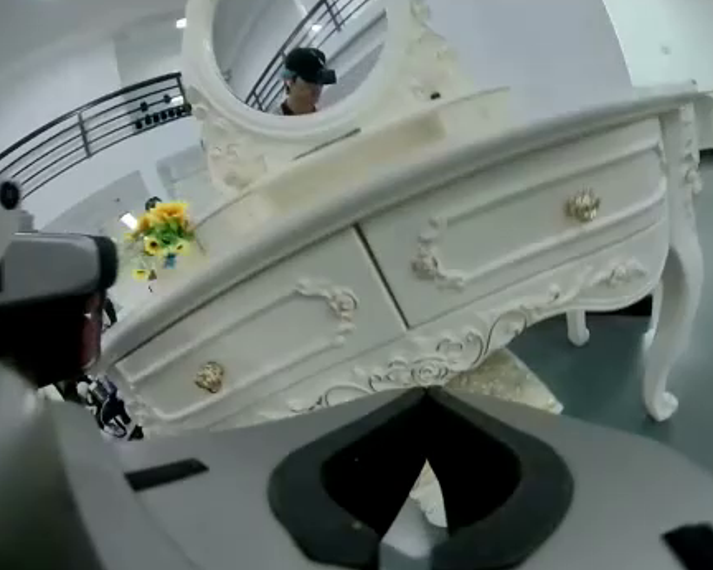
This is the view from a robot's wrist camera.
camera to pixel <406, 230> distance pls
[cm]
approximately 19.8 cm

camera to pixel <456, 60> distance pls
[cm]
approximately 41.3 cm

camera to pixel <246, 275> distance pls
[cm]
approximately 22.2 cm

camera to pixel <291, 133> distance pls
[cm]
approximately 52.3 cm

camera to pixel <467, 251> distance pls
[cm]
approximately 19.9 cm

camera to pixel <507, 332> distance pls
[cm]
approximately 22.9 cm

